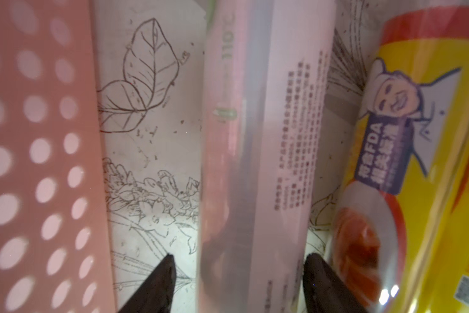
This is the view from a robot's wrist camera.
Please find the distance between the basket near column 9, row 124 and the gripper's fingertips. Measure in inches. A rough figure will do. Return JSON. -> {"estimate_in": 4}
in gripper-cam coordinates, is the whitish roll near column 265, row 124 an up move or a down move? Return JSON. -> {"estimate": "up"}
